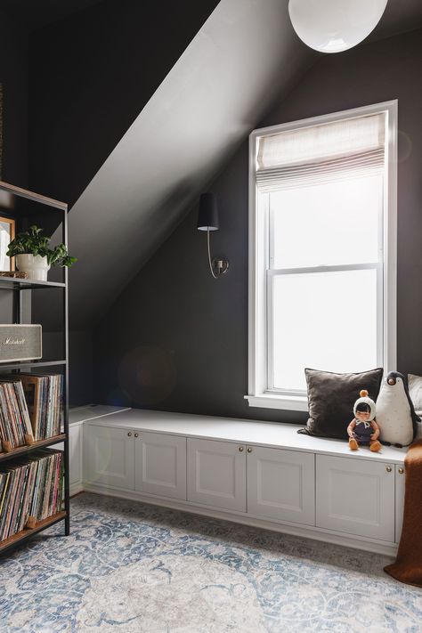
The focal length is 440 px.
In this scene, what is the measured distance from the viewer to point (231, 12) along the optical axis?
222 cm

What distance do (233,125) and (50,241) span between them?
1.41 meters

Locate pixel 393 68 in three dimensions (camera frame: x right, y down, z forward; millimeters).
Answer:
(1125, -1535, 2734)

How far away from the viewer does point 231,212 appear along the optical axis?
3.23 metres

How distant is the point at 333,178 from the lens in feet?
9.50

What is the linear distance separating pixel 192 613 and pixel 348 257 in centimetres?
221

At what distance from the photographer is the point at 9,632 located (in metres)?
1.69

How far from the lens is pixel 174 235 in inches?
135

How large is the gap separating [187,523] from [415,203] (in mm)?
2349

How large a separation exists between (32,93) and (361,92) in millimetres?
2058

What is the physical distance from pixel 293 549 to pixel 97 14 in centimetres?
312

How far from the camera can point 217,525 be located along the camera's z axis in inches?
102

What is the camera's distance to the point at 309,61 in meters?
2.91

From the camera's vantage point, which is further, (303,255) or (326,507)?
(303,255)

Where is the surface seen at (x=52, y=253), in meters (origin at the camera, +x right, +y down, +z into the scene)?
(-0.84, -0.34, 2.35)

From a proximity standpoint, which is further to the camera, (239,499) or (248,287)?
(248,287)

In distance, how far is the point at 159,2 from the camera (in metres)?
2.31

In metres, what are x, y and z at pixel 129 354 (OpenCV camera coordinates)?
(-0.67, 0.32, 3.65)

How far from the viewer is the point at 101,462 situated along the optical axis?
10.1 feet

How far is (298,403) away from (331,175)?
4.97ft
